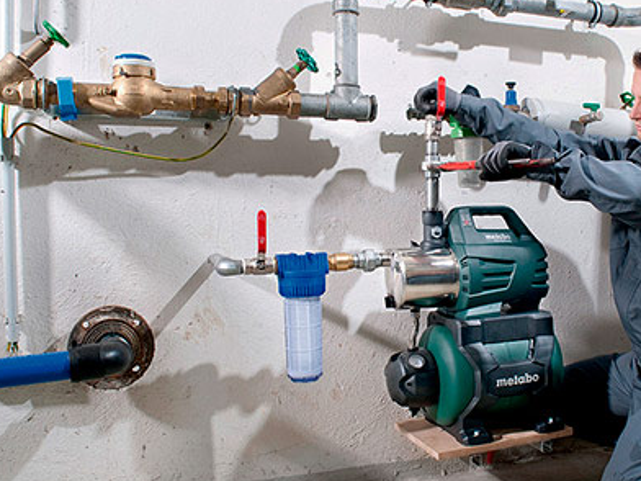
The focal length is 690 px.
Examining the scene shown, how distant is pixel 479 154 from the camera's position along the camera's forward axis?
5.23 feet

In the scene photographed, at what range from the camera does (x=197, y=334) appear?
1.60 metres

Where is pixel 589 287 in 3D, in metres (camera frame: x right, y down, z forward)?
(0.76, 0.13, 1.85)

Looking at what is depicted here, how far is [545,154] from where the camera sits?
4.84 ft

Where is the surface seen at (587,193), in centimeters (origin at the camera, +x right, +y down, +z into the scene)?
(52, -9, 127)

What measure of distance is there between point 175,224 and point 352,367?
53 cm

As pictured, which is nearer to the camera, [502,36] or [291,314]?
[291,314]

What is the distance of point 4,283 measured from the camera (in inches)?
59.7

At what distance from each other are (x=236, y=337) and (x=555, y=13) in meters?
1.12

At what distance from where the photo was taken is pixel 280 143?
163cm

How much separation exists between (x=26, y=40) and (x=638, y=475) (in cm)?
150

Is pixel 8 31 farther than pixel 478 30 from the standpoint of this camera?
No

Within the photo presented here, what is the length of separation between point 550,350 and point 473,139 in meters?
0.52

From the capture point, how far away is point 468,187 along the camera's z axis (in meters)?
1.72

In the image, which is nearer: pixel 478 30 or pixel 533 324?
pixel 533 324

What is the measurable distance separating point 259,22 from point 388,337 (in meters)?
0.80

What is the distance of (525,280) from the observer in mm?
1480

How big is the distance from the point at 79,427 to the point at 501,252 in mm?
964

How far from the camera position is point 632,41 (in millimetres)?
1878

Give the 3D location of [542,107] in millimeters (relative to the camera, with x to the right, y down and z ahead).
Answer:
(534, -322, 1605)

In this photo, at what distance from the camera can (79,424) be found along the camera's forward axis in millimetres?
1548
